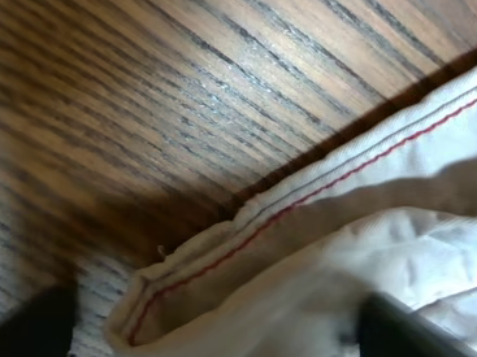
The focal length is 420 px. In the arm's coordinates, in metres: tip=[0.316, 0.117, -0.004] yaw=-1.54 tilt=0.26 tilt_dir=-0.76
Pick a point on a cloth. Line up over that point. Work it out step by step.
Cloth: pixel (462, 213)
Spot straight below the gripper: (215, 307)
Gap right in the image ≈ 0.058 m
Gap up in the image ≈ 0.019 m
Image right, in the arm's axes = (cos(yaw), sin(yaw)) = (cos(-1.54), sin(-1.54)) = (0.031, -1.000)
Image up, in the arm's axes = (-sin(yaw), cos(yaw)) = (1.000, 0.031)
Move = gap right × image right + gap up × image up = 0.058 × (0.031, -1.000) + 0.019 × (1.000, 0.031) = (0.021, -0.057) m
Goal = tip + move = (0.316, 0.117) + (0.021, -0.057) = (0.337, 0.060) m
Distance to move = √(0.021² + (-0.057)²) = 0.061 m
Lined up already (within 0.02 m)? 0.061 ≥ 0.02, so no
